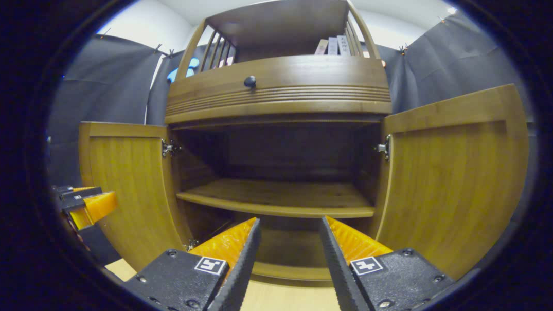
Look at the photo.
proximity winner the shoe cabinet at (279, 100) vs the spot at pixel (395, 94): The shoe cabinet at (279, 100)
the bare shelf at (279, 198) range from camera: 42 cm
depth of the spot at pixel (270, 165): 63 cm
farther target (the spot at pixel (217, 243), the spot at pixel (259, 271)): The spot at pixel (259, 271)
